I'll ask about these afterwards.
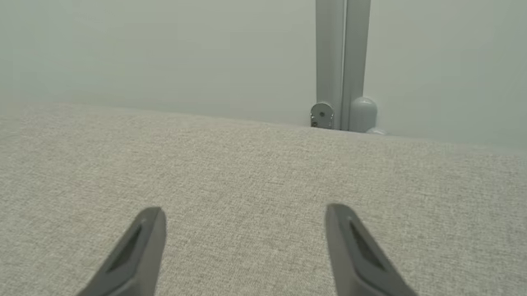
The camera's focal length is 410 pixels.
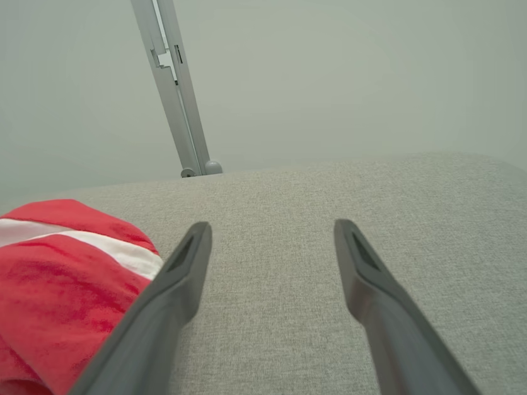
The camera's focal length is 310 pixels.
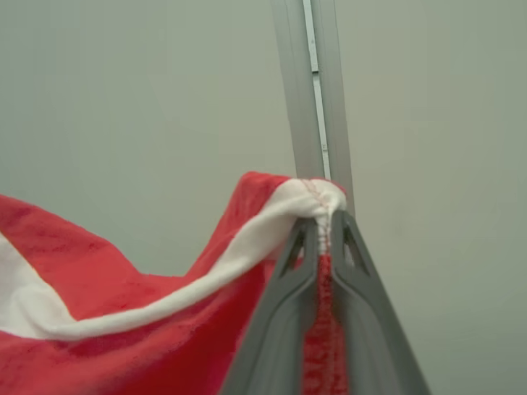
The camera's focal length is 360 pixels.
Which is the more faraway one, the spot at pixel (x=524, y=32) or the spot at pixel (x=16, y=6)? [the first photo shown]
spot at pixel (x=16, y=6)
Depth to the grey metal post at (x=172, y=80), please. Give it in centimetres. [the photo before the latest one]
65.8
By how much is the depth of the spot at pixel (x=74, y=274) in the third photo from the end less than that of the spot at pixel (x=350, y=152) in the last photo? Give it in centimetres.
26.1
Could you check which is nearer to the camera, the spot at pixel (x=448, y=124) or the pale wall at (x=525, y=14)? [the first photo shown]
pale wall at (x=525, y=14)
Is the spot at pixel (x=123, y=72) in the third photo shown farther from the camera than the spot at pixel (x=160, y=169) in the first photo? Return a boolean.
True
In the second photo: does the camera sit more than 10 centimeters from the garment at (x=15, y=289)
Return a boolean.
True
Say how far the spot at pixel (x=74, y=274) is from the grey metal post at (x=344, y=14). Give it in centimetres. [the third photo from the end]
49.3
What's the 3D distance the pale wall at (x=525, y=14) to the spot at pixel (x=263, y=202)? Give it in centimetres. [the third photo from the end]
43.9
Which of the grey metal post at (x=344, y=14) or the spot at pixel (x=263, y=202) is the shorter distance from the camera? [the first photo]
spot at pixel (x=263, y=202)
